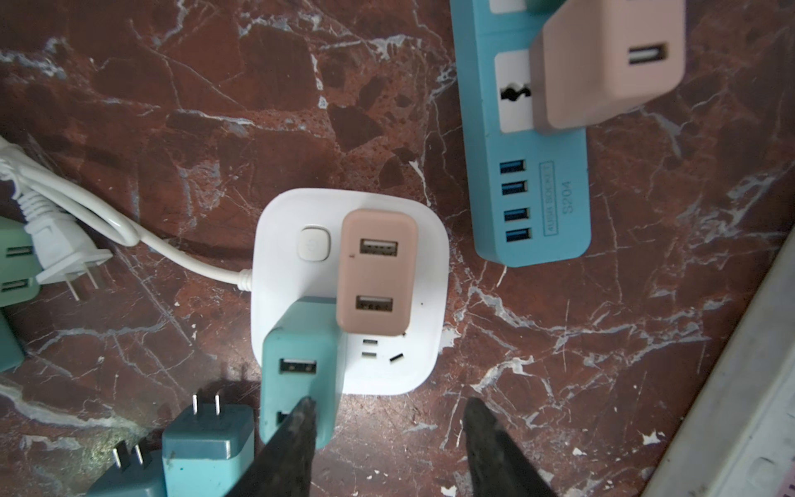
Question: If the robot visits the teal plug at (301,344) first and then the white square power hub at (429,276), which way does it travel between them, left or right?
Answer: Right

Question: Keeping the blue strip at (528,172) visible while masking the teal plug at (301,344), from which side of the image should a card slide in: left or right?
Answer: Left

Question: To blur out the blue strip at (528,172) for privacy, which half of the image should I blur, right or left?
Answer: Right

